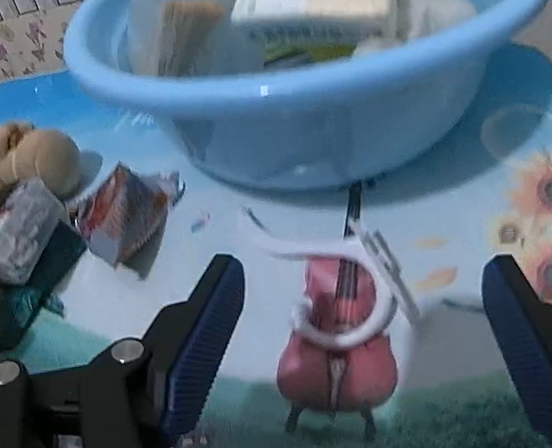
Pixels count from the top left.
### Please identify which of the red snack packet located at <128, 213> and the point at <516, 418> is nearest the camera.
the point at <516, 418>

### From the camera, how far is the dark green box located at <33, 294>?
21.4 centimetres

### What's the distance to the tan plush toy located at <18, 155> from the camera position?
23.7 centimetres

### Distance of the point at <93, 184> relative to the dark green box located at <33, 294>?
8.3 centimetres

